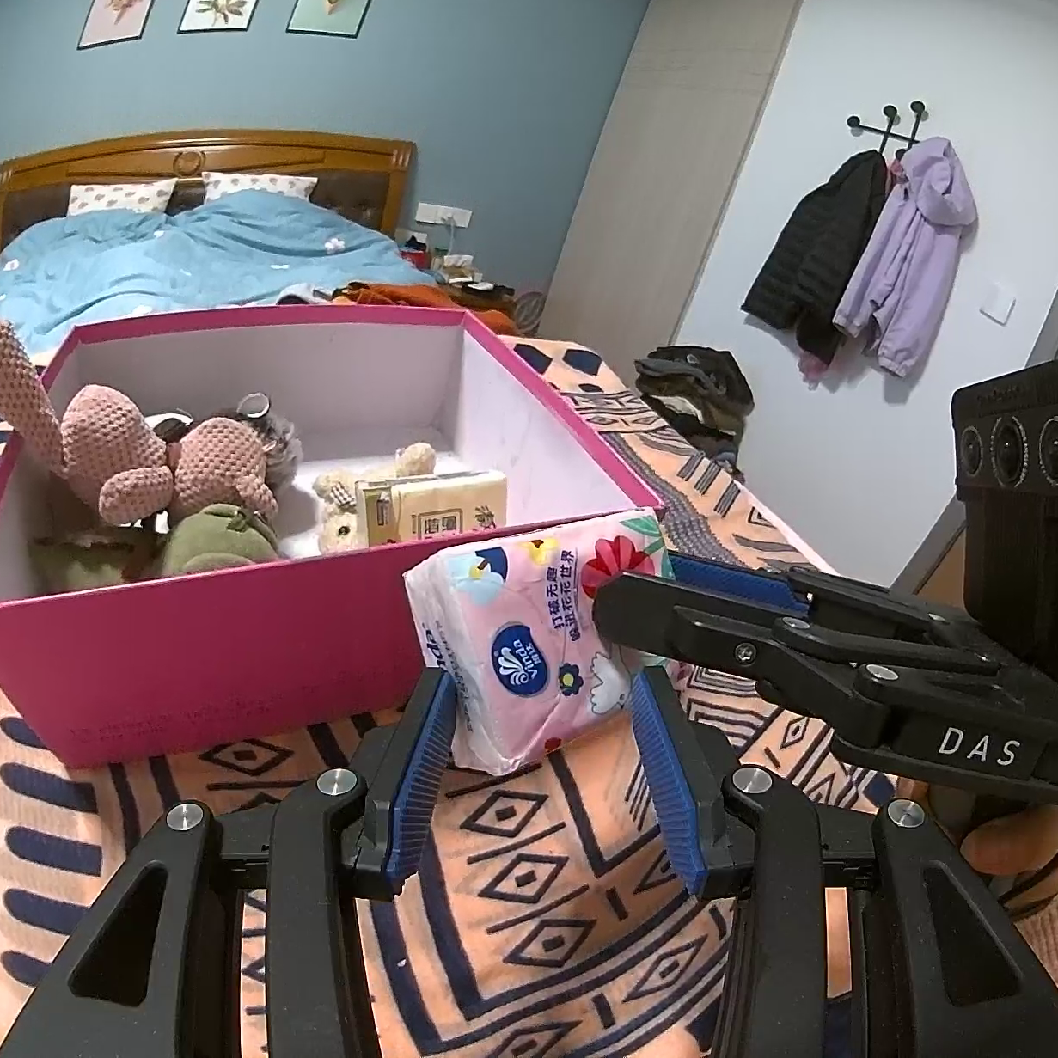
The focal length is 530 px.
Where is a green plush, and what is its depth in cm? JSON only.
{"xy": [218, 537], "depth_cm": 19.5}
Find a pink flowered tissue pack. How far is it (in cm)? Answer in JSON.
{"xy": [536, 628], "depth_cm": 11.9}
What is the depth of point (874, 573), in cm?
131.4
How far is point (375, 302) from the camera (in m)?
0.686
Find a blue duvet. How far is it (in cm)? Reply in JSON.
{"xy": [218, 250], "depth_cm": 110.4}
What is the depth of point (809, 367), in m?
1.370
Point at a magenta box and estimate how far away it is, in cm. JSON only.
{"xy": [201, 654], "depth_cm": 14.9}
